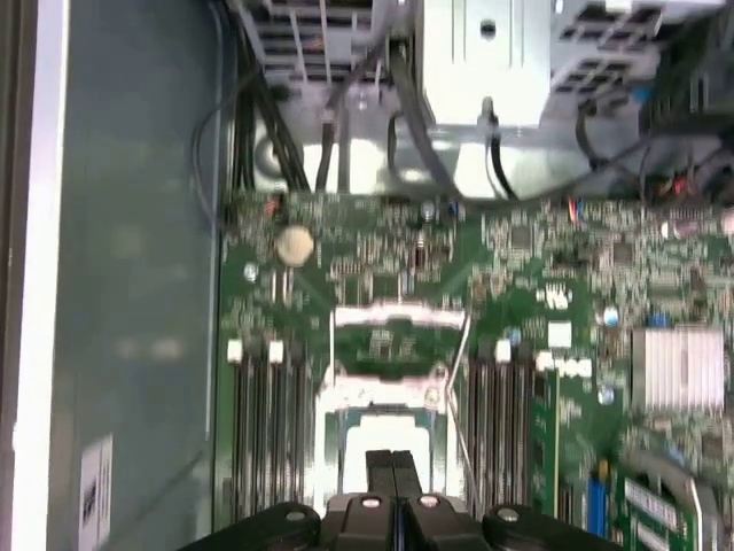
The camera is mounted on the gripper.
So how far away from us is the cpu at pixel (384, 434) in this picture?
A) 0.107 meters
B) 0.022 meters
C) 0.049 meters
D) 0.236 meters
D
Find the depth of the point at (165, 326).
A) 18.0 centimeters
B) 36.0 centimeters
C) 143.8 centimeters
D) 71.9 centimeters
A
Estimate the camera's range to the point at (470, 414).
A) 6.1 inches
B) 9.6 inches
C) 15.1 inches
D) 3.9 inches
B
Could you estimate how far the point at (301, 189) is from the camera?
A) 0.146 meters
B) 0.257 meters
B
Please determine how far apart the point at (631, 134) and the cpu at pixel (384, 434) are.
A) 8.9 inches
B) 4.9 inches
A
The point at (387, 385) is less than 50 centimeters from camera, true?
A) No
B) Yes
B
